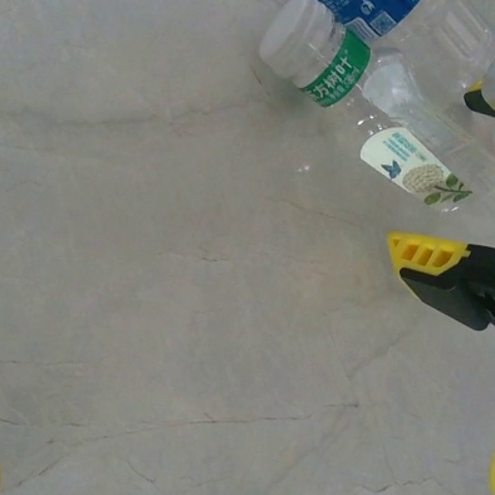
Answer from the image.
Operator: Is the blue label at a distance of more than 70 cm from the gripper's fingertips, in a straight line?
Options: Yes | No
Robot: No
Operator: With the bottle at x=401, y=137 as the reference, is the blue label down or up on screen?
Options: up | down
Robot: up
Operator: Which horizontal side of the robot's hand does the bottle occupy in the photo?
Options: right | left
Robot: right
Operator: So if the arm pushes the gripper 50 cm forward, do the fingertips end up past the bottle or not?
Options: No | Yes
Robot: Yes
